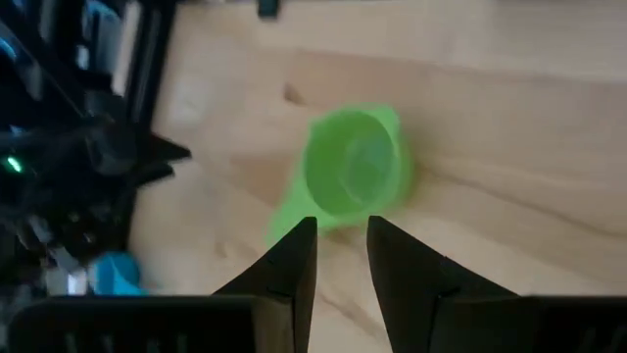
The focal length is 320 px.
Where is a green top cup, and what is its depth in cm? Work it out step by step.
Position in the image: (351, 180)
Endpoints: (320, 119), (345, 224)
Size in the image = √((345 − 320)² + (224 − 119)²) = 108 px
Actual size ≈ 6.9 cm
Distance from the camera = focal length × actual size / size in the image = 320 × 6.9 / 108 = 20.4 cm
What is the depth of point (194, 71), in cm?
38.2
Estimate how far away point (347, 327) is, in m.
0.23
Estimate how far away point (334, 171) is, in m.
0.22
